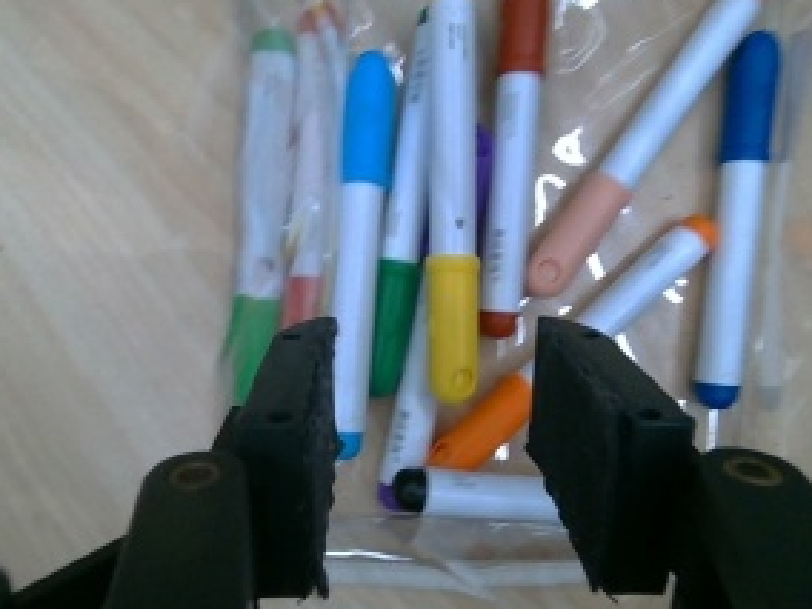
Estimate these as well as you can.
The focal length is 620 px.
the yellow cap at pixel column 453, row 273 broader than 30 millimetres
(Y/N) N
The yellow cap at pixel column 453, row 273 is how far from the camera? 7.9 inches
